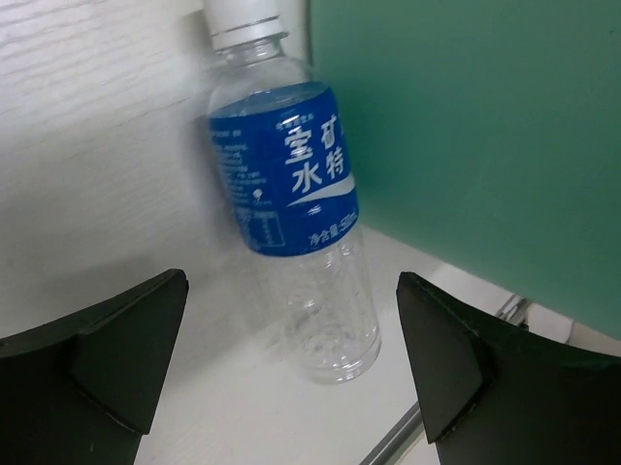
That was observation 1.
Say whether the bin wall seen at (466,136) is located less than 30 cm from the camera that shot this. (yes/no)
yes
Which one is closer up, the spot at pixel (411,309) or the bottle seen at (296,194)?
the spot at pixel (411,309)
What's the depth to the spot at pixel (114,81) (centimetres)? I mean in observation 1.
15.5 cm
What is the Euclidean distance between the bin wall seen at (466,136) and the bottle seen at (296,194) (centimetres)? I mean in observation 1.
7.3 cm
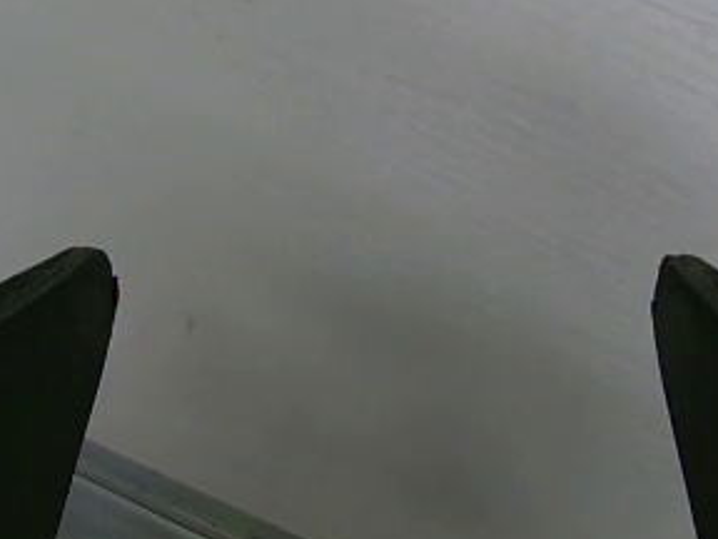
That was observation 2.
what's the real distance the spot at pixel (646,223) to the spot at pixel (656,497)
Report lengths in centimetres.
7.6 cm
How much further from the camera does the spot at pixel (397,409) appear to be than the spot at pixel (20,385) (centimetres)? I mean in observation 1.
34.0 cm
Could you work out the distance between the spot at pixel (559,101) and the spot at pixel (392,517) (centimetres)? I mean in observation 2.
12.7 cm
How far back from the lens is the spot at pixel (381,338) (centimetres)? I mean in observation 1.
34.4 cm
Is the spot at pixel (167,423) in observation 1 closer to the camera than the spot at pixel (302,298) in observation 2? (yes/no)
yes
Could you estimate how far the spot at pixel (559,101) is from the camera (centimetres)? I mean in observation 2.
25.4 cm
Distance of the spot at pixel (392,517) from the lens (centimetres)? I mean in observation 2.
28.7 cm
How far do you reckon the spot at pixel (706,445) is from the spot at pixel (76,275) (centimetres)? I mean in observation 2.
8.7 cm
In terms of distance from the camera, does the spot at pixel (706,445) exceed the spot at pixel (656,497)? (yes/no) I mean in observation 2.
no
